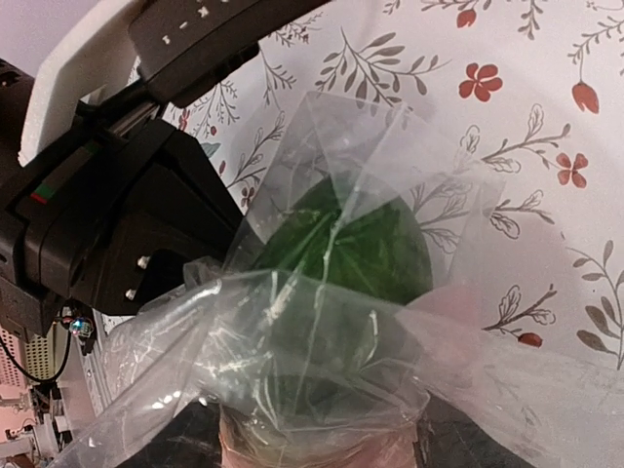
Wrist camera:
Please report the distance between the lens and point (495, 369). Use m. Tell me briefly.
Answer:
Measured from the camera, point (495, 369) is 0.091 metres away.
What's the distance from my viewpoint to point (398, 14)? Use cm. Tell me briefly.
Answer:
Point (398, 14) is at a depth of 12.4 centimetres.
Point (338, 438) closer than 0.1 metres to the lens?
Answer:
yes
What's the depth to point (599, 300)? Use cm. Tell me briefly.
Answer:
Point (599, 300) has a depth from the camera of 7.3 centimetres.
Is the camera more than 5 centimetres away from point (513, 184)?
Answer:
yes
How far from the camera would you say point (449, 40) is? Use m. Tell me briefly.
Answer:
The estimated depth of point (449, 40) from the camera is 0.109 metres.
